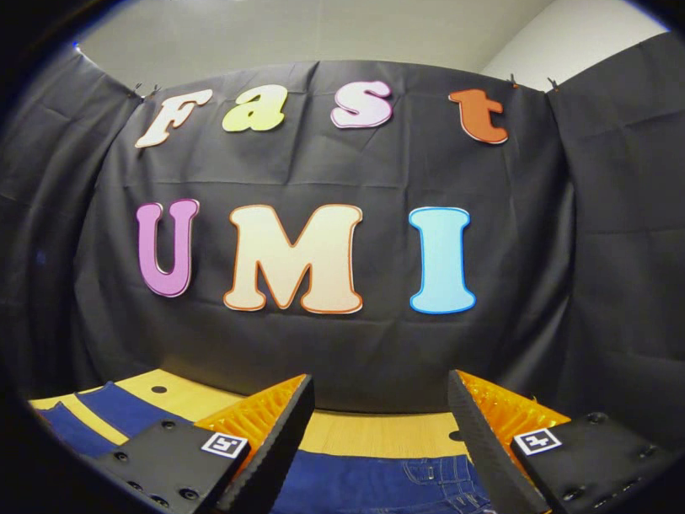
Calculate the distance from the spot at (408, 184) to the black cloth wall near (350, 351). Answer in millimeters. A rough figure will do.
481 millimetres or so.
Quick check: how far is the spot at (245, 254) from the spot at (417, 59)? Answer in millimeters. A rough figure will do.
They're about 1904 millimetres apart.
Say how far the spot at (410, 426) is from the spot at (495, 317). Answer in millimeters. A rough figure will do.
About 386 millimetres, straight-line.
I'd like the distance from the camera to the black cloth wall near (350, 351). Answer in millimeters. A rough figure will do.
Around 602 millimetres.
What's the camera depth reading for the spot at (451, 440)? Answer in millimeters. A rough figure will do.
Depth: 441 millimetres.
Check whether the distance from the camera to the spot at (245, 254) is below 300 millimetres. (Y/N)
N
